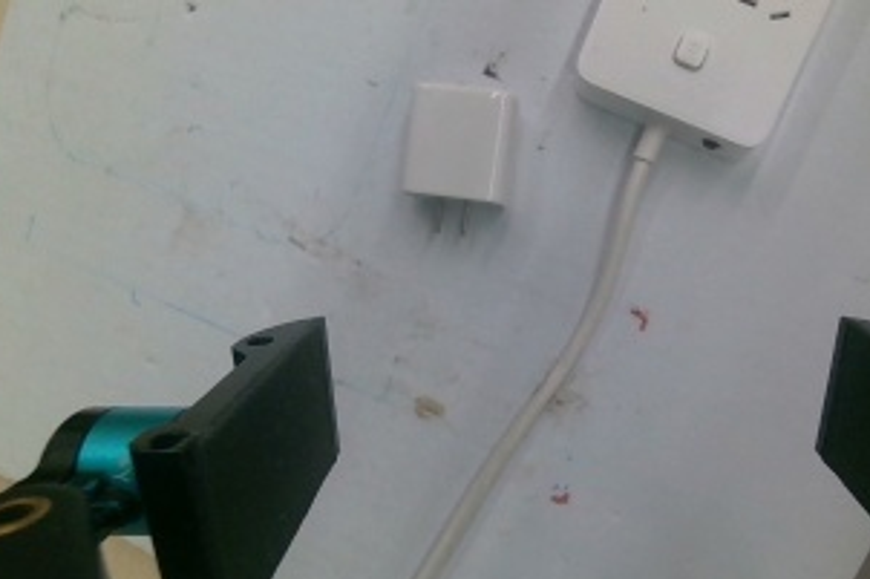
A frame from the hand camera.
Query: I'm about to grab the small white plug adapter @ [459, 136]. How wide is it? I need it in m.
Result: About 0.045 metres
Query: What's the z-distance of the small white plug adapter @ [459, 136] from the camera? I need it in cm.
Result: About 27.7 centimetres
